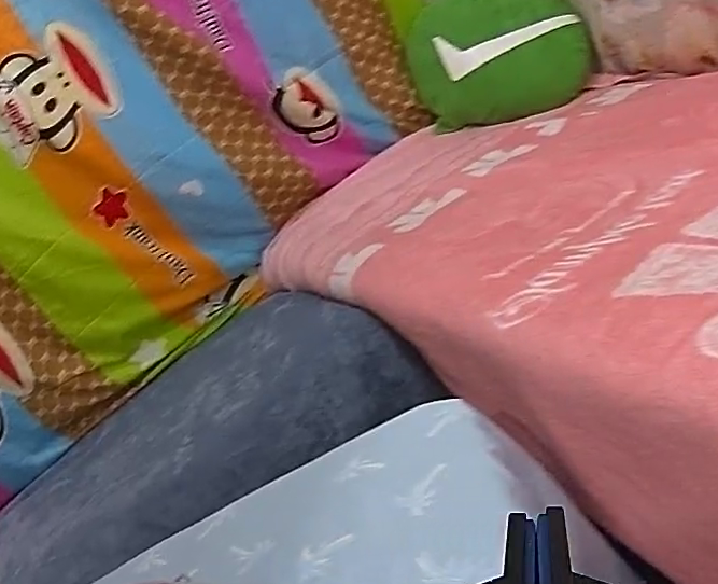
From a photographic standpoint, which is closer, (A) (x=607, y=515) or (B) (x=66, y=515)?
(A) (x=607, y=515)

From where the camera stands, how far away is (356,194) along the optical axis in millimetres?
1171

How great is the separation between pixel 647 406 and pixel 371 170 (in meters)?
0.886

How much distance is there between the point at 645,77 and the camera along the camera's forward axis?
1091 mm

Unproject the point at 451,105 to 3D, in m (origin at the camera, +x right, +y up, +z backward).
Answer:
(0.166, 0.365, -1.262)

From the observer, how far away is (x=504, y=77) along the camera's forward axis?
118.7 centimetres

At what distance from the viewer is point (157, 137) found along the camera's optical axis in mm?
1073

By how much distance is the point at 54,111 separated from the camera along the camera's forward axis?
3.197 ft

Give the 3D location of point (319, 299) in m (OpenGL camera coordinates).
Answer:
(-0.063, -0.010, -1.055)

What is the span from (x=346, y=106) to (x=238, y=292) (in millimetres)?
395

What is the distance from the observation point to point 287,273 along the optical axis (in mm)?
1132

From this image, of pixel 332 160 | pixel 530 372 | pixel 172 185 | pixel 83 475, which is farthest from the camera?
pixel 332 160

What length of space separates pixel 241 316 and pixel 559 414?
0.768 m

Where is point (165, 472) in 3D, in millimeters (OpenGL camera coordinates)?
(-259, -220, -818)

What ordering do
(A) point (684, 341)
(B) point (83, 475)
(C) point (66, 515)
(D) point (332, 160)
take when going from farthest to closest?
1. (D) point (332, 160)
2. (B) point (83, 475)
3. (C) point (66, 515)
4. (A) point (684, 341)

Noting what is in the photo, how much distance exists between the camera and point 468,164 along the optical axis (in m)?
1.041

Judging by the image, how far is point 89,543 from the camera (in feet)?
2.475

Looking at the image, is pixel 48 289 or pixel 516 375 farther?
pixel 48 289

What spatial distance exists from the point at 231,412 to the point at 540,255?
463mm

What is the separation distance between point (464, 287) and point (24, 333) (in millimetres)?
754

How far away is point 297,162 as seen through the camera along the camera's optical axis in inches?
47.60

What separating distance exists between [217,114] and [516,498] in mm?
883

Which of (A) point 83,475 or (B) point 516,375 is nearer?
(B) point 516,375
